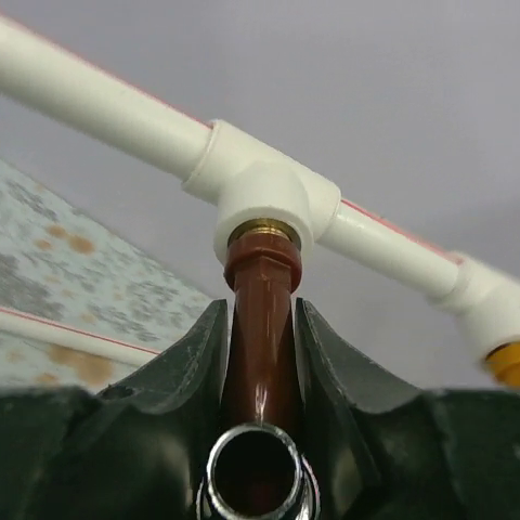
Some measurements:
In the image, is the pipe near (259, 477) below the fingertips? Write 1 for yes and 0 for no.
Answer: 1
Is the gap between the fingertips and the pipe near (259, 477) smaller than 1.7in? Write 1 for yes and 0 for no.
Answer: 0
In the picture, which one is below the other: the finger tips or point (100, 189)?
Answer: the finger tips
